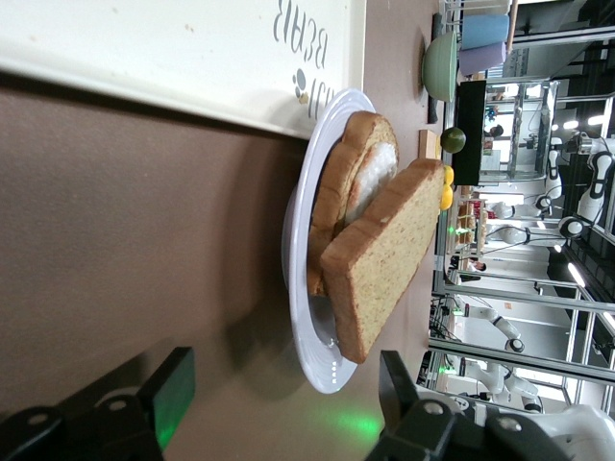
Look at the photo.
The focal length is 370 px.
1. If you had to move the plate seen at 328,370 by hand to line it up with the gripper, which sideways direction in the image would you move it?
left
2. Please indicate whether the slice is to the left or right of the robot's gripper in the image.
right
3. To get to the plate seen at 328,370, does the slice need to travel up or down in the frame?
down
